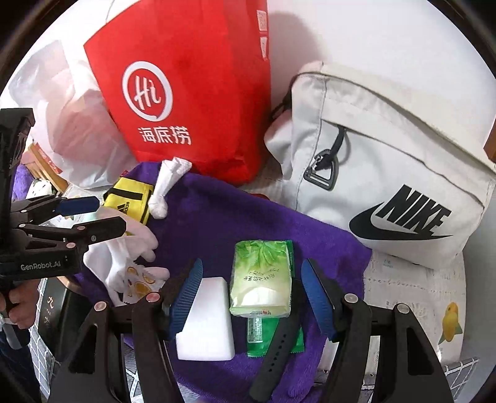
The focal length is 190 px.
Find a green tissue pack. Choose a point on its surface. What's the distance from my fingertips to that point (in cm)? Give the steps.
Where the fingertips would meet: pixel (253, 263), depth ≈ 12.9 cm
Green tissue pack: pixel (260, 279), depth ≈ 16.5 cm
Forward = object depth - fingertip depth = 16.5 - 12.9 = 3.6 cm
Right of the fingertips ≈ 0.7 cm
Down from the fingertips ≈ 2.5 cm
Straight-line distance = sqrt(forward^2 + right^2 + down^2) = sqrt(3.6^2 + 0.7^2 + 2.5^2) = 4.4 cm
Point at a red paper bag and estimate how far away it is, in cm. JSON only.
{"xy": [181, 72], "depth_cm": 13.8}
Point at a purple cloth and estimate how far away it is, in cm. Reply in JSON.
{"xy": [210, 216], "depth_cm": 24.3}
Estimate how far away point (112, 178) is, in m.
0.29
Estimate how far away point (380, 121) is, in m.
0.13
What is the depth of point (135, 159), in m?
0.32
